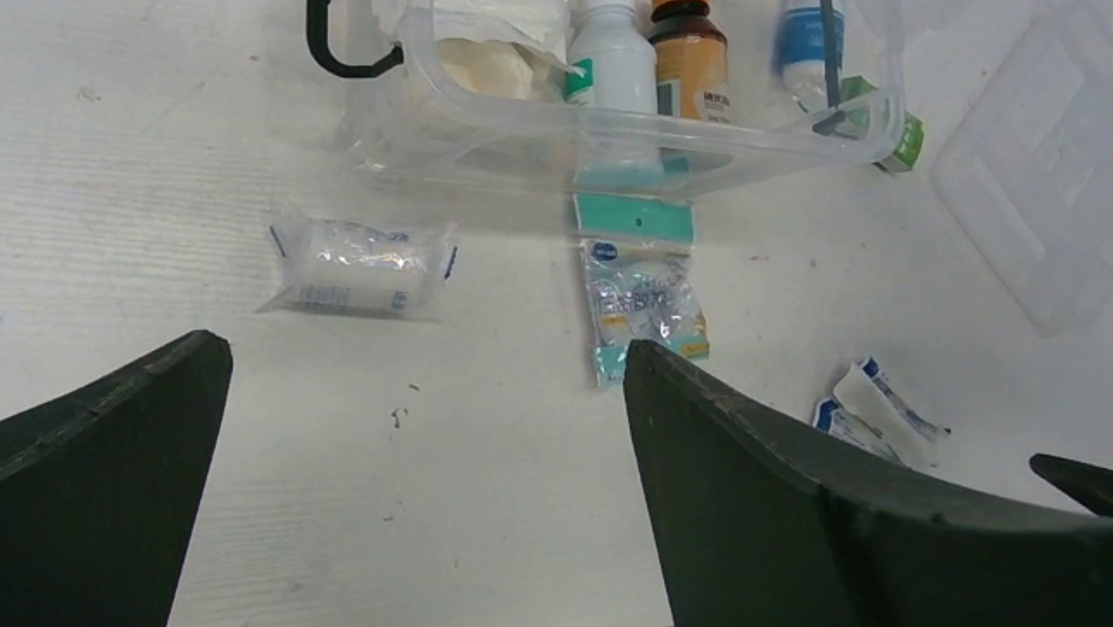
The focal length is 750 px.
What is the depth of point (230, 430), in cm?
31.5
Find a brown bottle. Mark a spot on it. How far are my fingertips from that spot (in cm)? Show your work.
Where the fingertips would meet: pixel (422, 351), depth ≈ 14.9 cm
Brown bottle: pixel (687, 40), depth ≈ 37.1 cm
Forward = object depth - fingertip depth = 37.1 - 14.9 = 22.2 cm
Right of the fingertips ≈ 12.4 cm
Down from the fingertips ≈ -12.9 cm
Total distance = √(forward² + right² + down²) = √(22.2² + 12.4² + (-12.9)²) = 28.5 cm
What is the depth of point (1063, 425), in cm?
50.4
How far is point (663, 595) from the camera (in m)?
0.381
